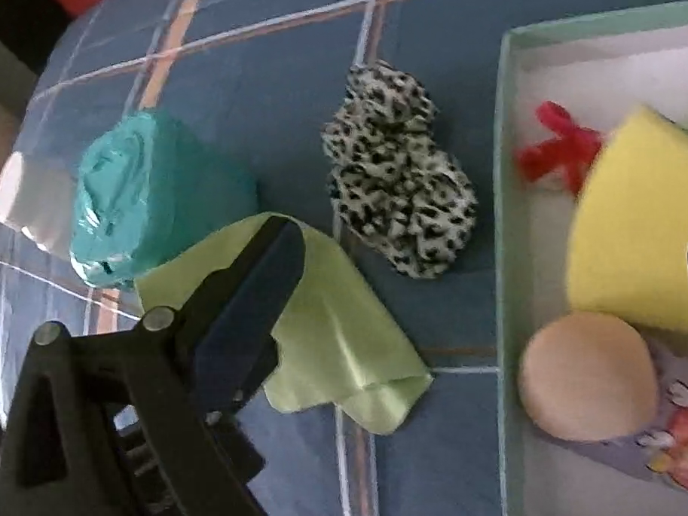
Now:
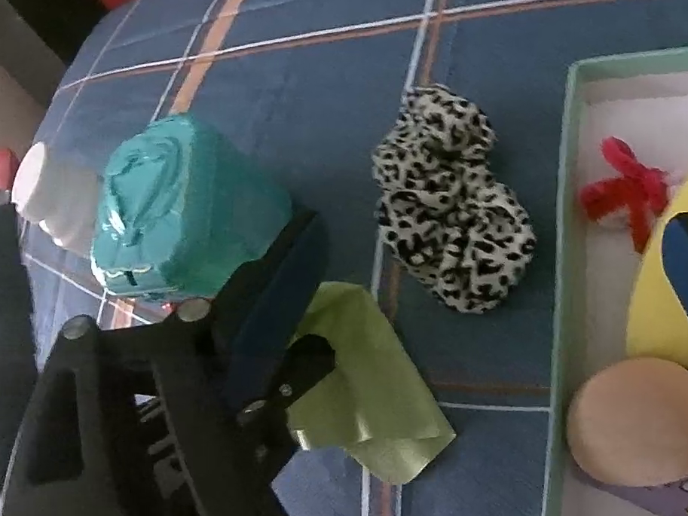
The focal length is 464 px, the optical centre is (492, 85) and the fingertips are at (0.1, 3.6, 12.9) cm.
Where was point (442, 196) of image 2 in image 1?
[388, 167]
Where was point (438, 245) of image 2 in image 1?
[387, 214]
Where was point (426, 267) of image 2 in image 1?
[377, 236]
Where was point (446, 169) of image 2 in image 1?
[390, 141]
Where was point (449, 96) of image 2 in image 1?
[389, 71]
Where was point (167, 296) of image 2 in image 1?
[140, 284]
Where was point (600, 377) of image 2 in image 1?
[544, 334]
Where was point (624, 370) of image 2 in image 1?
[567, 326]
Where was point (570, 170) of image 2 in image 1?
[507, 135]
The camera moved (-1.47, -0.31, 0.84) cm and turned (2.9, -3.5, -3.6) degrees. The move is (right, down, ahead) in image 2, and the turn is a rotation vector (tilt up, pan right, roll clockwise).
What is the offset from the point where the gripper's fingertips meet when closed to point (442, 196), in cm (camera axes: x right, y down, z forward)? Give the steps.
Same point in image 1: (388, 167)
Lens distortion: too large to triangulate
Depth by eye: about 18.2 cm
Right of the camera: about -2.0 cm
Down from the camera: about 4.5 cm
Offset = (right, down, depth) - fingertips = (-2.0, 4.5, 18.2) - (0.1, 3.6, 12.9) = (-2.1, 0.9, 5.3) cm
Between the fingers? no
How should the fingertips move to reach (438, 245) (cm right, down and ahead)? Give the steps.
Same point in image 1: (387, 214)
Lens distortion: too large to triangulate
Depth by eye: about 17.8 cm
Right of the camera: about -2.1 cm
Down from the camera: about 6.4 cm
Offset = (right, down, depth) - fingertips = (-2.1, 6.4, 17.8) - (0.1, 3.6, 12.9) = (-2.2, 2.8, 4.9) cm
Between the fingers? no
